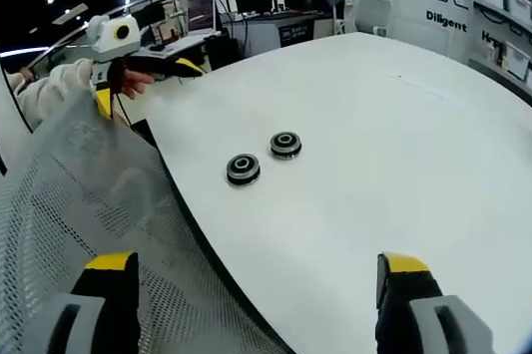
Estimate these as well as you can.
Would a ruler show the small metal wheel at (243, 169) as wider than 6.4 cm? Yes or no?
no
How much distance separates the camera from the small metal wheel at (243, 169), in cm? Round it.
26
